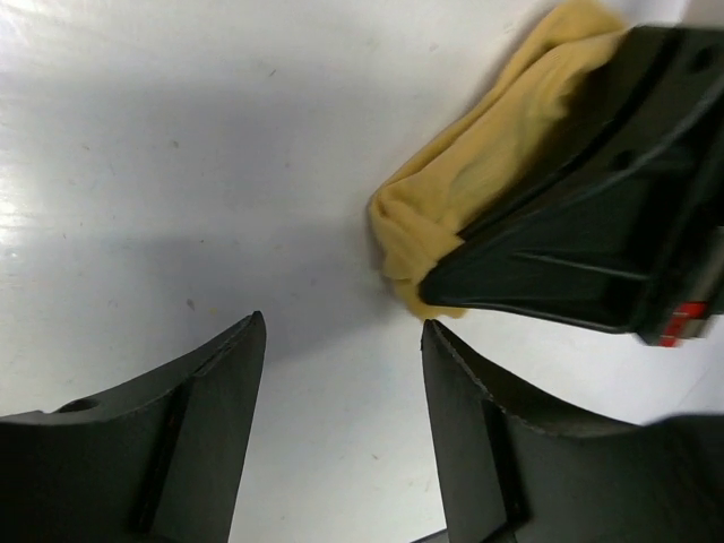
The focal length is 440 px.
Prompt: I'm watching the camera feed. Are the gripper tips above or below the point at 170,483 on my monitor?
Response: above

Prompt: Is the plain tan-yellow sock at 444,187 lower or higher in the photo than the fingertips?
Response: higher

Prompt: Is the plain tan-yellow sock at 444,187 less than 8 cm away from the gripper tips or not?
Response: yep

